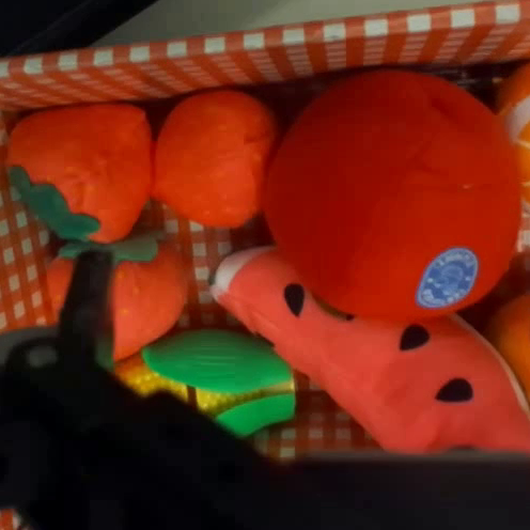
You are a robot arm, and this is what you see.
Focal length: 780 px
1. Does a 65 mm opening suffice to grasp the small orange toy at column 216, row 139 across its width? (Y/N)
Y
